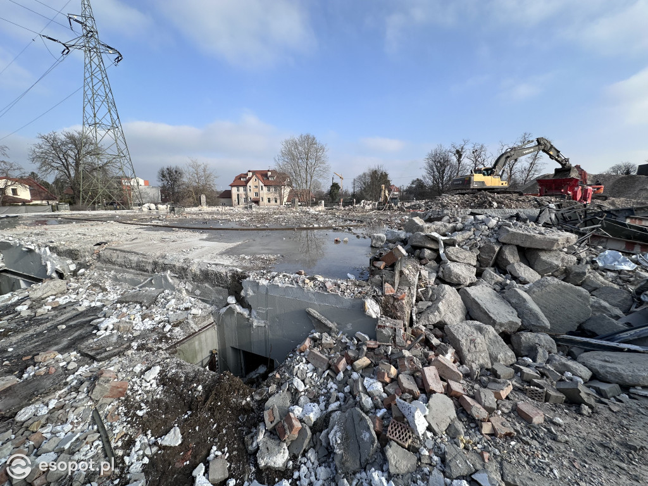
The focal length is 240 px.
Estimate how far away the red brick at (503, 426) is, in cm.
178.0
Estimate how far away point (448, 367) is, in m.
2.230
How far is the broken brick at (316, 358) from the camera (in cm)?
260.5
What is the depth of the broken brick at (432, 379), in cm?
208.0
